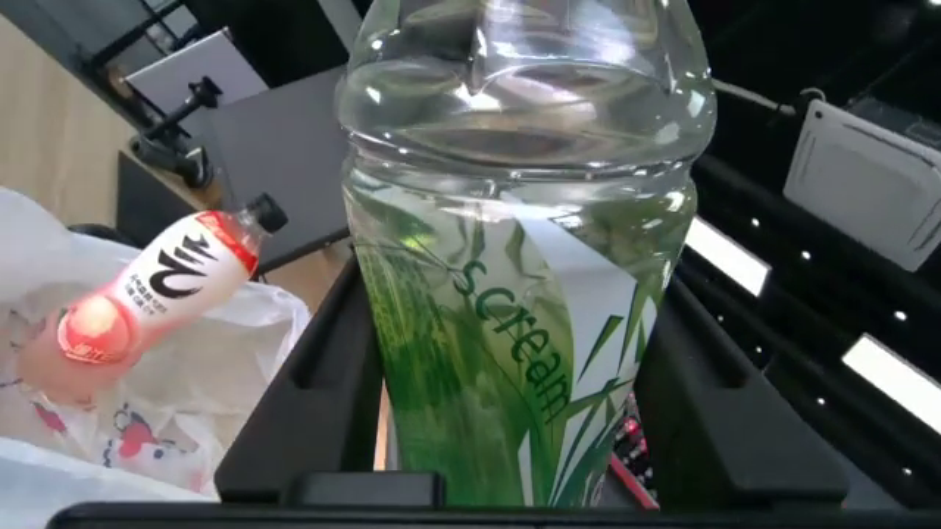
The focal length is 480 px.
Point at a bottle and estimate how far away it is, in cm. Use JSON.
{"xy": [191, 269], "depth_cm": 33.9}
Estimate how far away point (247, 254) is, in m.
0.358
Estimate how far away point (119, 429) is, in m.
0.359
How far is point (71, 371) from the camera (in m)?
0.335
